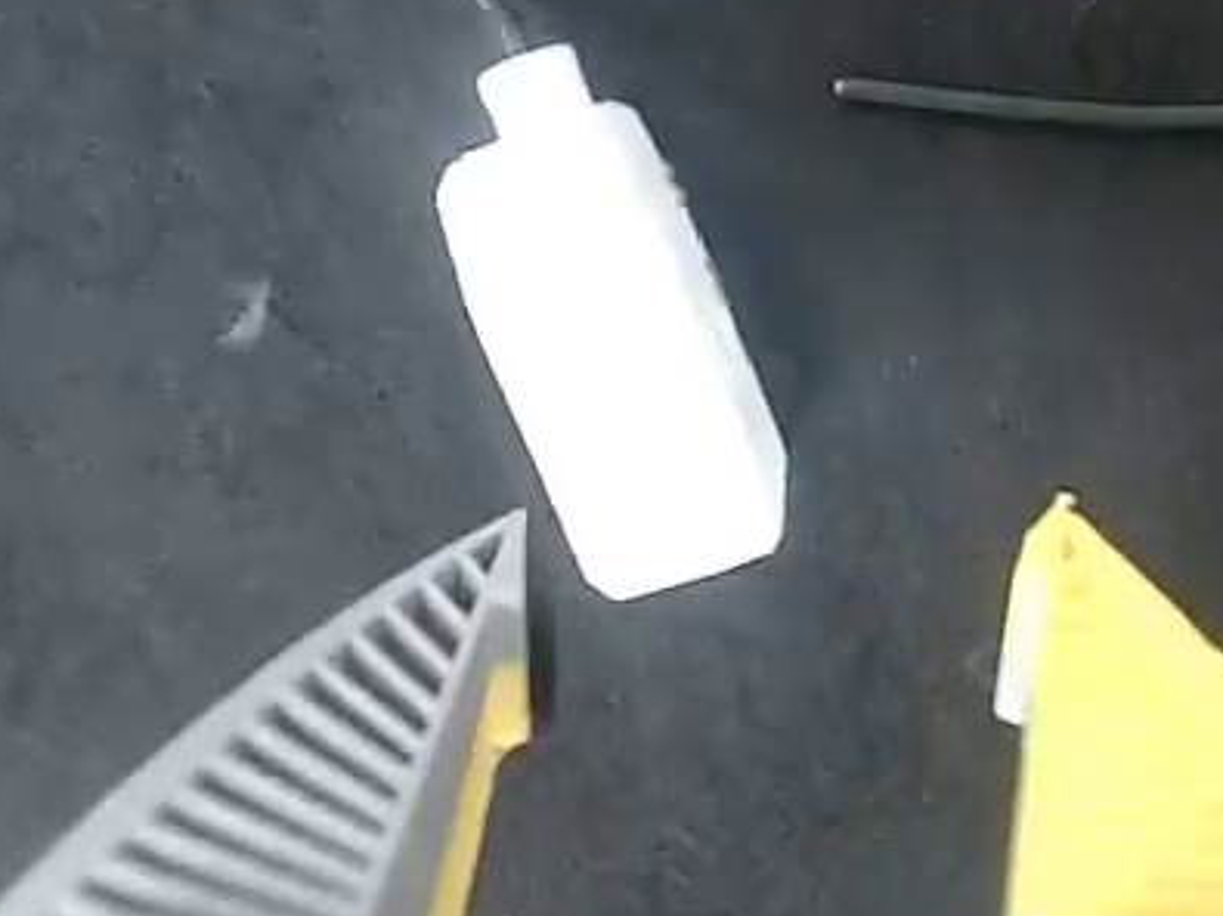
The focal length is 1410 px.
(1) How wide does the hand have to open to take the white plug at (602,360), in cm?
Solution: approximately 2.4 centimeters
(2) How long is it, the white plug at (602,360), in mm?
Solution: approximately 56 millimeters
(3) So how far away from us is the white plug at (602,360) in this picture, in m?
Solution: approximately 0.137 meters
